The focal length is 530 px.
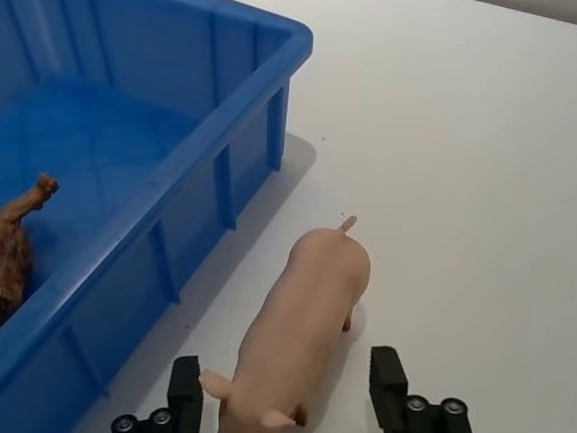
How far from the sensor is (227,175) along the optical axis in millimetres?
212

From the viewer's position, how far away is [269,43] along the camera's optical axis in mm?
237

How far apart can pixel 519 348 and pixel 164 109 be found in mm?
214

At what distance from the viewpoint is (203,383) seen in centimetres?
15.5

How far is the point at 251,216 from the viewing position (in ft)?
0.82

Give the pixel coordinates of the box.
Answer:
(207, 169)

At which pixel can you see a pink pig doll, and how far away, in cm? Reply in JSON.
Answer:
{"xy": [308, 309], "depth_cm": 15.9}

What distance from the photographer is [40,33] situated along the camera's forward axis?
29.4cm

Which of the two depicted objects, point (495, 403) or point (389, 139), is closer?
point (495, 403)

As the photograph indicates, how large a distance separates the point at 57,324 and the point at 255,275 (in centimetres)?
10.7

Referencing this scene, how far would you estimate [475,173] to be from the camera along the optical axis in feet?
0.92

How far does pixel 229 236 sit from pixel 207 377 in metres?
0.09

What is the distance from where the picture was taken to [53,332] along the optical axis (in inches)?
5.11

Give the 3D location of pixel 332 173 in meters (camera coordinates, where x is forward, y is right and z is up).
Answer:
(0.275, 0.023, 0.022)

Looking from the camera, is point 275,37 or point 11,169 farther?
point 11,169

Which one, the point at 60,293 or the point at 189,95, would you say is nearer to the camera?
the point at 60,293

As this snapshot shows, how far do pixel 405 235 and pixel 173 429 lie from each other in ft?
0.48

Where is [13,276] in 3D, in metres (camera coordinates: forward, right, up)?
(0.186, -0.100, -0.022)

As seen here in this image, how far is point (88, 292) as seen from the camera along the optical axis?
0.453 feet
